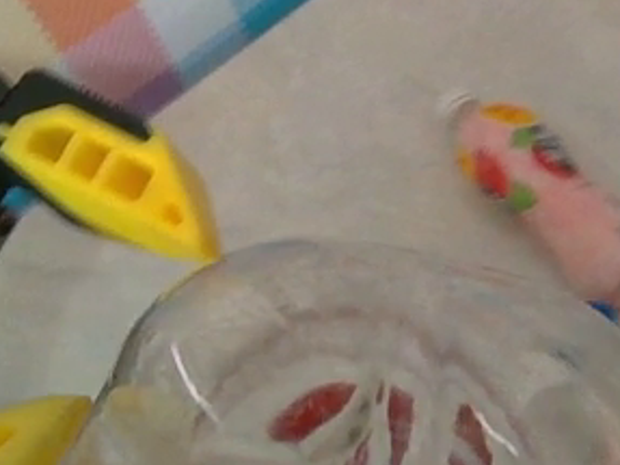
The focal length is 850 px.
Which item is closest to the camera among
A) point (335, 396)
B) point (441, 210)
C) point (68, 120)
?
point (335, 396)

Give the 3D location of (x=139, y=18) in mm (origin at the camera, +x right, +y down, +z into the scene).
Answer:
(-166, -209, 816)

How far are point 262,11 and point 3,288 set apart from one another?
0.39m

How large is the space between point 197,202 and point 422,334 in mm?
150

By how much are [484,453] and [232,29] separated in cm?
85.1

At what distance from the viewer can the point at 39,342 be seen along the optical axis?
69.6cm

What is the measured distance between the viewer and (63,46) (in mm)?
786

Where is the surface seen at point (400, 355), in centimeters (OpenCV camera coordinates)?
(0.9, 1.2, 8.5)

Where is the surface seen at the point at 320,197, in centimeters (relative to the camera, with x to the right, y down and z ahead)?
(0.9, -2.9, 69.4)

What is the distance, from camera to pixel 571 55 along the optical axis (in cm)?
70.1

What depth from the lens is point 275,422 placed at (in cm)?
8.1

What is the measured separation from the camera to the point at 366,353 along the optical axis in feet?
0.28

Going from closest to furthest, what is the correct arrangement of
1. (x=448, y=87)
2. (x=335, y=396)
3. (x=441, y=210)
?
(x=335, y=396) → (x=441, y=210) → (x=448, y=87)

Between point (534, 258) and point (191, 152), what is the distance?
32.6 cm

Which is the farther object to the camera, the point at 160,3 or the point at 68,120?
the point at 160,3

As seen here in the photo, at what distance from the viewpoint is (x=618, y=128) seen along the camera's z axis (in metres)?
0.64

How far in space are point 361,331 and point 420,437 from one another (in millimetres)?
12

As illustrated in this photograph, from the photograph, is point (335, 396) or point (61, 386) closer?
point (335, 396)

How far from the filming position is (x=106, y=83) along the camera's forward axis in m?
0.83

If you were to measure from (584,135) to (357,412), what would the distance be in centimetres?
61.3

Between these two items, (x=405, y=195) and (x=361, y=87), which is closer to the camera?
(x=405, y=195)

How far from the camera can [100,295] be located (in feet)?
2.31

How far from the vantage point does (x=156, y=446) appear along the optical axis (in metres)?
0.08
